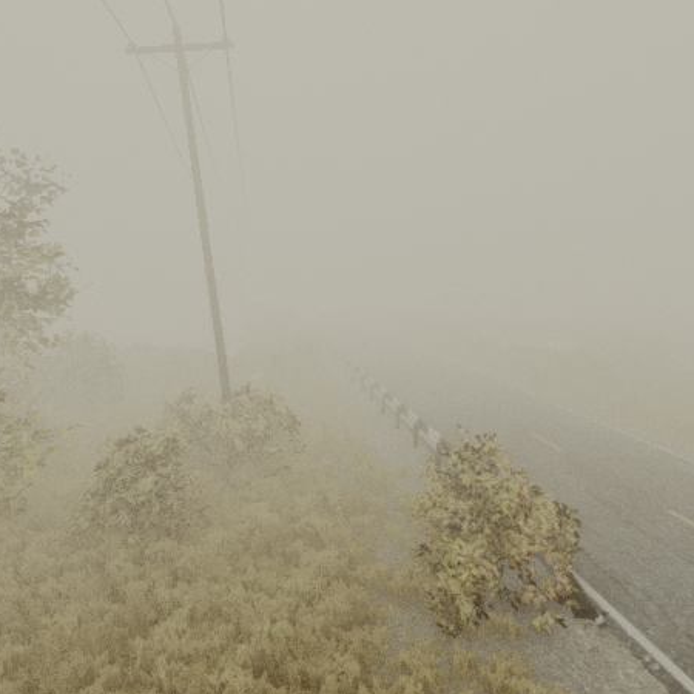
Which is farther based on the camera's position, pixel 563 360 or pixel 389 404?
pixel 563 360

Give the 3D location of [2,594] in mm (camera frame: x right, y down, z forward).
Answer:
(-5759, 4163, 8387)

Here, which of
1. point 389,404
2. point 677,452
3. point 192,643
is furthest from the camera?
point 389,404

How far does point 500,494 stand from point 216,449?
9.54m

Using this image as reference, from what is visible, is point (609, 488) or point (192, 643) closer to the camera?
point (192, 643)

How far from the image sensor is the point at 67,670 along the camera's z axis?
6581mm

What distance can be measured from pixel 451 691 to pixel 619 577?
4.14 metres

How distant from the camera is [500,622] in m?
7.52

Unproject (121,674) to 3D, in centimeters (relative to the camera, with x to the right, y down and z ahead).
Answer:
(-320, 467, 704)

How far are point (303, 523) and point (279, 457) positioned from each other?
3516 millimetres

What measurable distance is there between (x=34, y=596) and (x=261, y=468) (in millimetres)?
6090

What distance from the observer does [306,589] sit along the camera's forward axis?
846cm

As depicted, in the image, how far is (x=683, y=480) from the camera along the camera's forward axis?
42.3ft

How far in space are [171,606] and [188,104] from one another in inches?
505

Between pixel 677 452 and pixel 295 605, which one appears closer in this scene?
pixel 295 605

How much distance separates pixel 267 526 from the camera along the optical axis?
1051 cm

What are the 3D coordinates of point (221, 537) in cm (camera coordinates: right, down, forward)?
(-249, 382, 987)

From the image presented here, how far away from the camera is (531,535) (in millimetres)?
7474

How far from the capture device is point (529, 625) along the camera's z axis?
773 centimetres

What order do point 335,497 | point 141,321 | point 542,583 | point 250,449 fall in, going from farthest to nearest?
1. point 141,321
2. point 250,449
3. point 335,497
4. point 542,583
